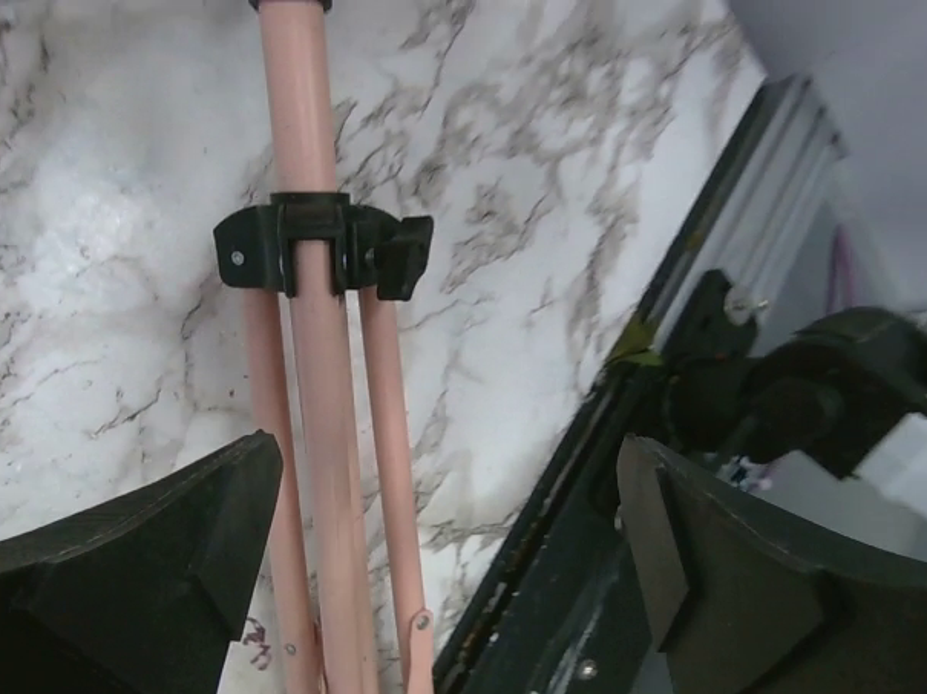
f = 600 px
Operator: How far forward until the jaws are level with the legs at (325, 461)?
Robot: 1.8 cm.
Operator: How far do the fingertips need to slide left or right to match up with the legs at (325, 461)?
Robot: Left 4.0 cm.
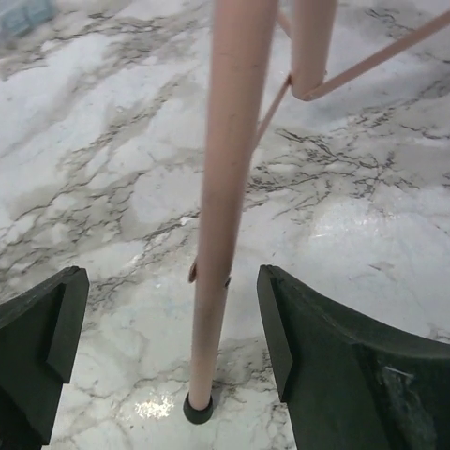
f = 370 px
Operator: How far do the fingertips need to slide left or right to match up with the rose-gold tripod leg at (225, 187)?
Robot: Right 1.7 cm.
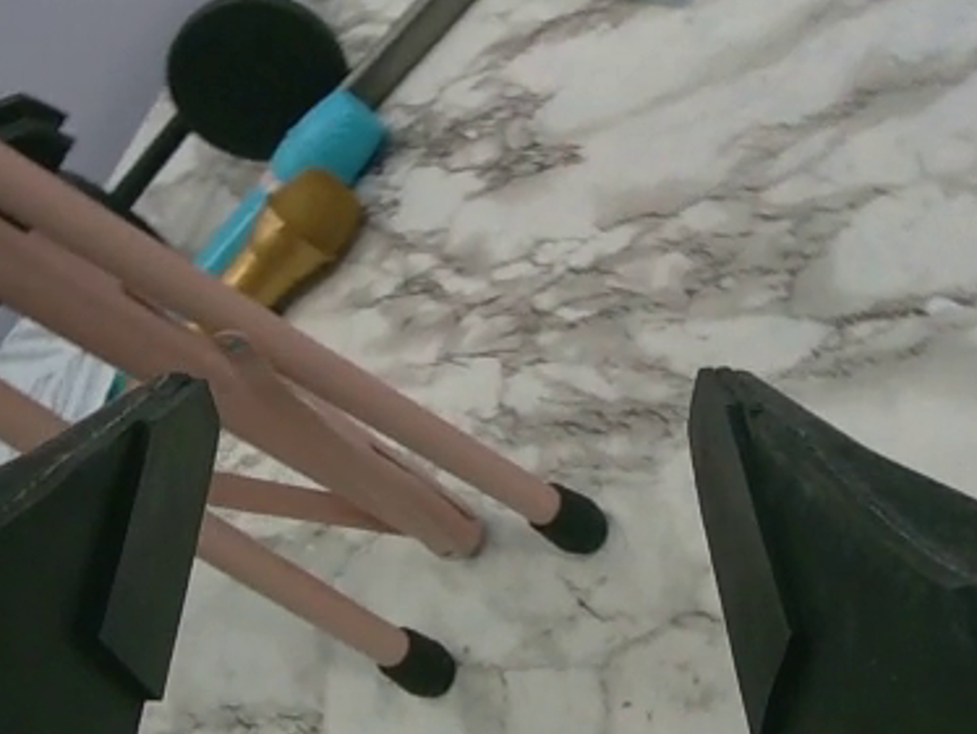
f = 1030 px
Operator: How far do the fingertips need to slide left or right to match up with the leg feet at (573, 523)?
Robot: Right 3.5 cm.
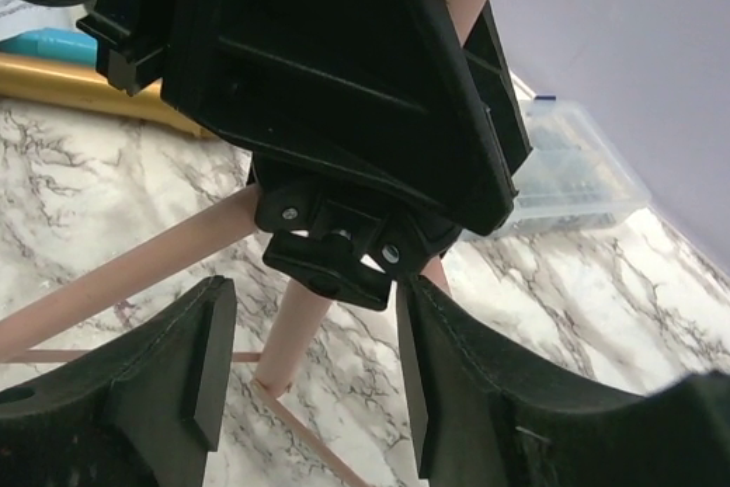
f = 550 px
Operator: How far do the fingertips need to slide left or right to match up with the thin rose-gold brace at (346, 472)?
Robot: Right 1.2 cm.
